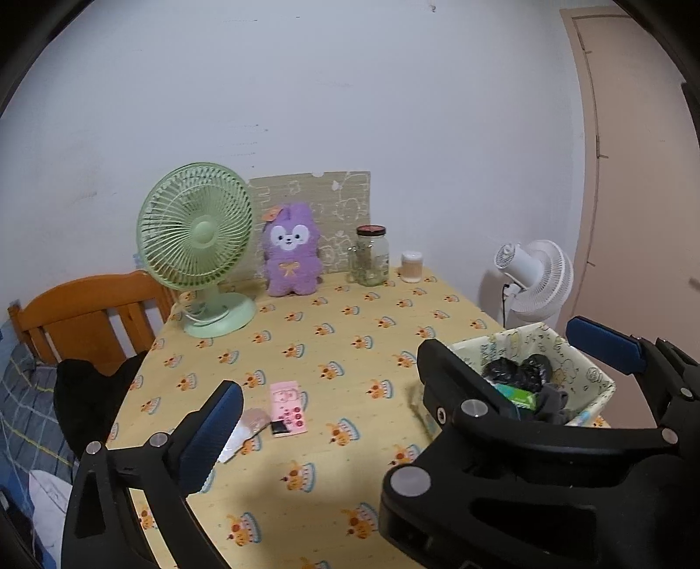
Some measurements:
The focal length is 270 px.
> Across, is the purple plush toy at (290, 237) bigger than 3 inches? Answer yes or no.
yes
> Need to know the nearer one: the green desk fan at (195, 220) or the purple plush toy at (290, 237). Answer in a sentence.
It's the green desk fan.
